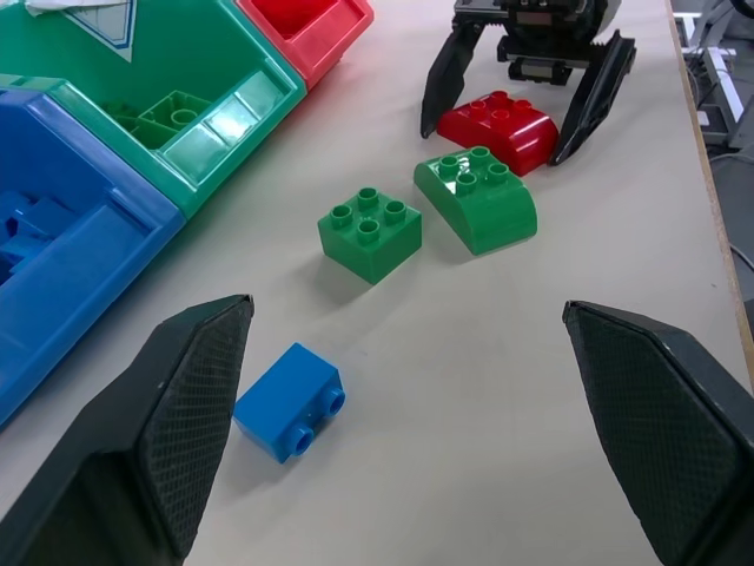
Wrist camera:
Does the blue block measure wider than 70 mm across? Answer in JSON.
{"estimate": false}
